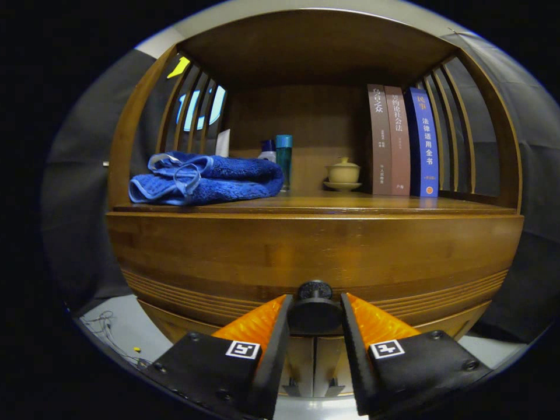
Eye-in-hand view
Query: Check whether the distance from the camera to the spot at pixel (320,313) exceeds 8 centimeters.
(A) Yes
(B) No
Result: (A) Yes
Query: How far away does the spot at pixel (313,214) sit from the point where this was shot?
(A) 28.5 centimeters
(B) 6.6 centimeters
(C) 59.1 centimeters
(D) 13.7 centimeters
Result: (D) 13.7 centimeters
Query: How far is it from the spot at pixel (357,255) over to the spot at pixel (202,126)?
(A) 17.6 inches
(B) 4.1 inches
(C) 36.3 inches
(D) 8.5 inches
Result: (A) 17.6 inches
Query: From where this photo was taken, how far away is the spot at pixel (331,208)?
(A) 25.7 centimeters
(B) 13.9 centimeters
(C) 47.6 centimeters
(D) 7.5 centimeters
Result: (B) 13.9 centimeters
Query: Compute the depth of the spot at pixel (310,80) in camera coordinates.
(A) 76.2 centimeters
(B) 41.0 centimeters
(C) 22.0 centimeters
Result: (B) 41.0 centimeters
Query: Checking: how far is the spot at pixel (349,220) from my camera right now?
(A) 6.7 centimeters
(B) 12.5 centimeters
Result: (B) 12.5 centimeters
